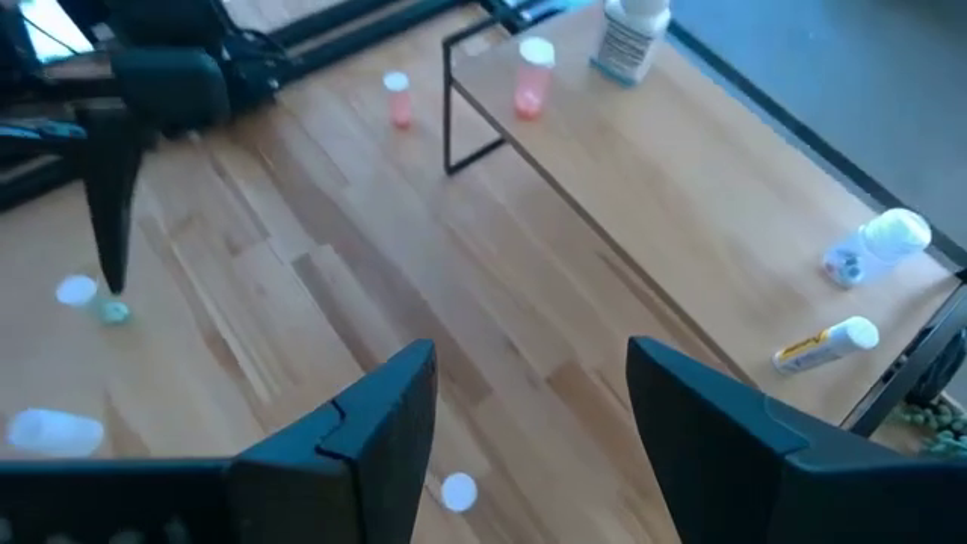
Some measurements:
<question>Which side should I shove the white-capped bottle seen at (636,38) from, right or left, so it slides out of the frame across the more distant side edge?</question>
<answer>right</answer>
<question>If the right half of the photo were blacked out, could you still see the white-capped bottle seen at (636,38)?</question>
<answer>no</answer>
